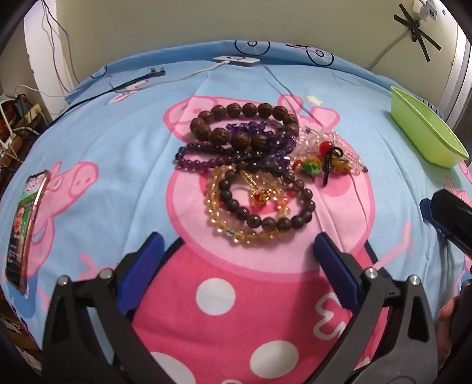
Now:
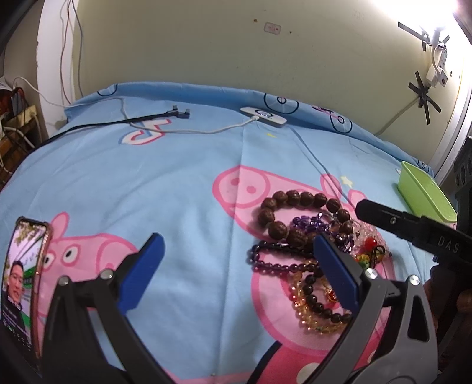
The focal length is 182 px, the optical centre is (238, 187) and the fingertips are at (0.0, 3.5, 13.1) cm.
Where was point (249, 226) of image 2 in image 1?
[184, 136]
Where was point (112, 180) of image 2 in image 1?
[94, 129]
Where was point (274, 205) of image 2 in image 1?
[209, 116]
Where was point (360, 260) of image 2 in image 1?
[305, 162]
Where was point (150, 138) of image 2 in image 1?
[128, 94]
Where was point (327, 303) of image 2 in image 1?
[251, 205]
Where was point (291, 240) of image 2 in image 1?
[213, 138]
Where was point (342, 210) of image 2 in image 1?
[287, 114]
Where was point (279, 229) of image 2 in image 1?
[200, 129]
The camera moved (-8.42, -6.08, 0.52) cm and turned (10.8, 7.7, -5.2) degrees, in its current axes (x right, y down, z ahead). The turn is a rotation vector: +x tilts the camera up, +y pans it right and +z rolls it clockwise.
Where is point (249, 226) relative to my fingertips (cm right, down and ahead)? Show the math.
Same point in image 1: (184, 136)
Lens distortion: small
Without the rotation = (184, 136) rotated by (-10.8, -7.7, 5.2) degrees = (162, 164)
Parallax in x = 162 - 249 = -87 px
Pixels from centre = 162 - 238 = -76 px
Depth = (focal length · move right - pixels from centre · move ahead) / parallax = (182 · (-8.42) - (-76) · 0.52) / (-87) = (-1532.44 - (-39.52)) / (-87) = -1492.92 / (-87) = 17.2 cm
Right of the camera = (x - centre x) · depth / focal length = (249 - 238) · 17.2 / 182 = 1.0 cm
Down from the camera = (y - centre y) · depth / focal length = (226 - 187) · 17.2 / 182 = 3.7 cm
From the fingertips = (right, down, depth) - fingertips = (1.0, 3.7, 17.2) - (0.0, 3.5, 13.1) = (1.0, 0.2, 4.1) cm
Between the fingers? no
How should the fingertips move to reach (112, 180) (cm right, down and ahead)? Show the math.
Same point in image 1: (94, 129)
Lens distortion: too large to triangulate
Depth by eye ≈ 17.2 cm
Right of the camera ≈ -14.4 cm
Down from the camera ≈ -0.8 cm
From the fingertips = (right, down, depth) - fingertips = (-14.4, -0.8, 17.2) - (0.0, 3.5, 13.1) = (-14.4, -4.3, 4.1) cm
Between the fingers? no
